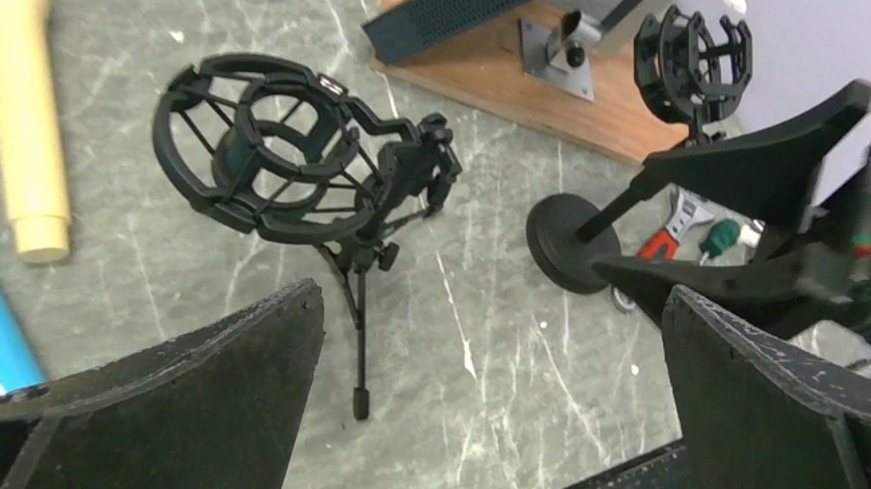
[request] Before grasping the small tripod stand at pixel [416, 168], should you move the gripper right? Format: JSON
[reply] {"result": false}
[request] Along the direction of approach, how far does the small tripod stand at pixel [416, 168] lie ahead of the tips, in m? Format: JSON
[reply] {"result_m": 0.143}
